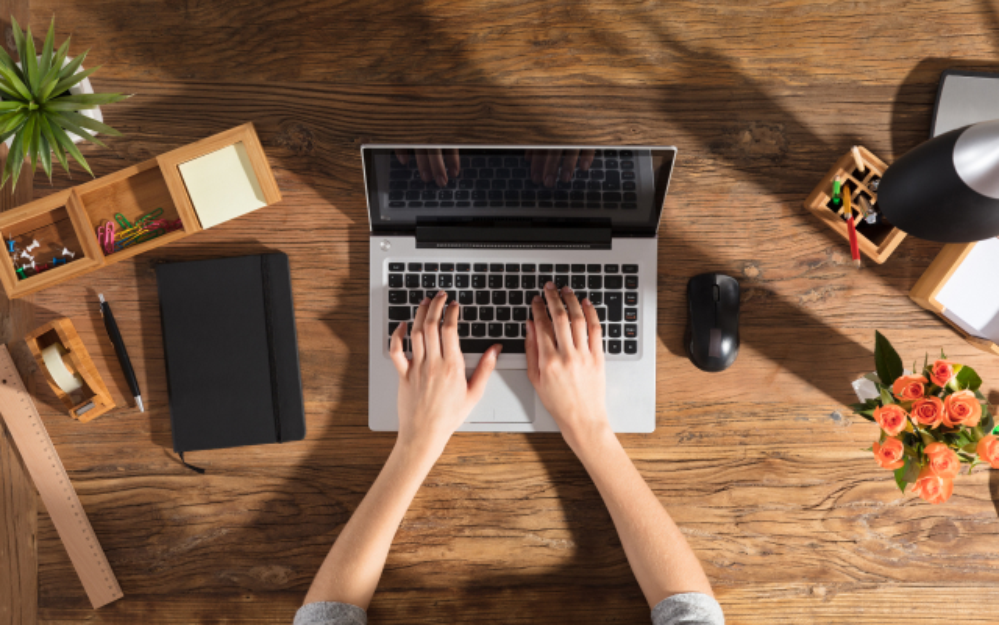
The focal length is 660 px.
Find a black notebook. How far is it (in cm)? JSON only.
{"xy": [231, 352], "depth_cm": 73.8}
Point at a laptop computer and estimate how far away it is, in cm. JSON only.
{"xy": [517, 261], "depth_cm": 73.3}
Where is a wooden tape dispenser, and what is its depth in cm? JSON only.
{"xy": [69, 369], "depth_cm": 71.8}
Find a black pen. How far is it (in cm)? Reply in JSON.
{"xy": [120, 350], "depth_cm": 73.4}
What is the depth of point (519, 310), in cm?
73.9
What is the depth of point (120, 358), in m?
0.73
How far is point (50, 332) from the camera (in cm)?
72.4
